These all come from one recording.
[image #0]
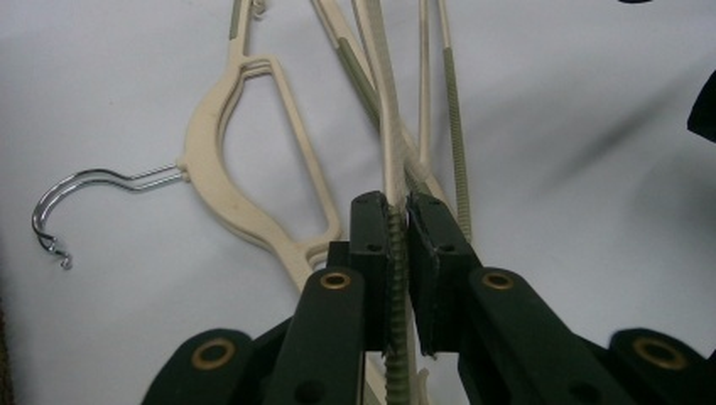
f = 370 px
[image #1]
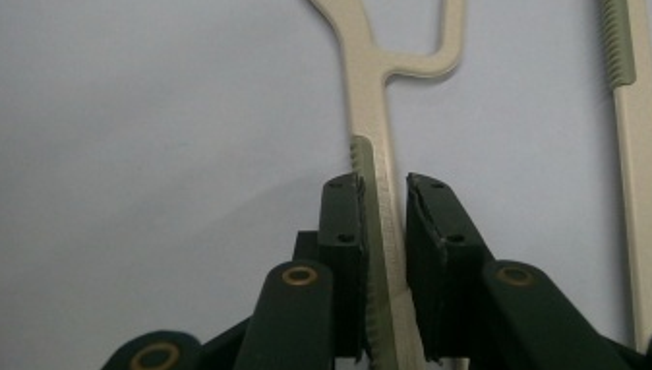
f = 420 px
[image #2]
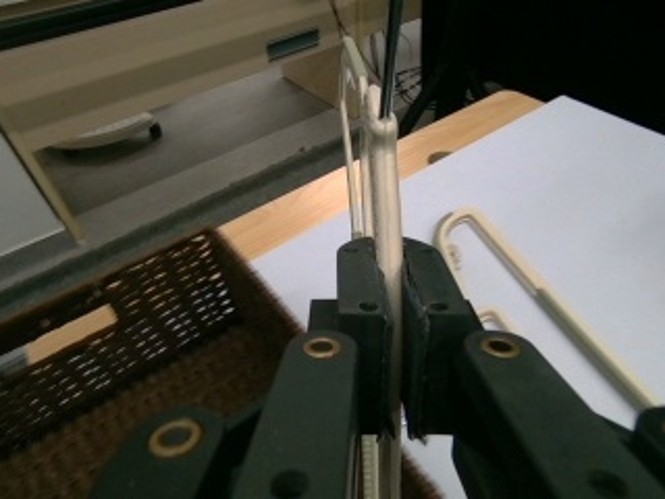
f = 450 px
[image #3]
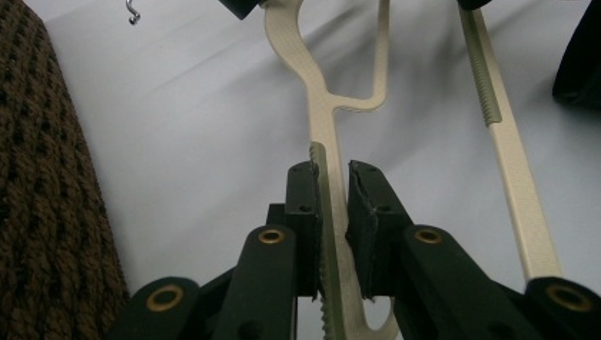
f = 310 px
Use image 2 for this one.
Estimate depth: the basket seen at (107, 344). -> 14.0 inches.
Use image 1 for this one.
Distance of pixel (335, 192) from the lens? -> 3.5 inches.
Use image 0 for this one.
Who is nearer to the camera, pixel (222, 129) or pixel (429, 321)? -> Pixel (429, 321).
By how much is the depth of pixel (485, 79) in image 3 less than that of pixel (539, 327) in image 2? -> 11.3 inches.
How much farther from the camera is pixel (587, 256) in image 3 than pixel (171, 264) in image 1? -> 1.2 inches.
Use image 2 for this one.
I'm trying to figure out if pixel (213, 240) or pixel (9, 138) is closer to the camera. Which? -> Pixel (213, 240).
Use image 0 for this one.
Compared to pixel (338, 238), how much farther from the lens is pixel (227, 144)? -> 1.3 inches.
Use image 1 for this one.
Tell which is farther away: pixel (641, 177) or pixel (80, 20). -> Pixel (80, 20).
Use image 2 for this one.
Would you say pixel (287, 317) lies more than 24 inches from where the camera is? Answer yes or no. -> No.
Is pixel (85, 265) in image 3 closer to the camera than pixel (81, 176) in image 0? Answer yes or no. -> Yes.
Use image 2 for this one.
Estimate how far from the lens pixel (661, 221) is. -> 19.5 inches.
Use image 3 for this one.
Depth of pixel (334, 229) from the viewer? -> 3.6 inches.
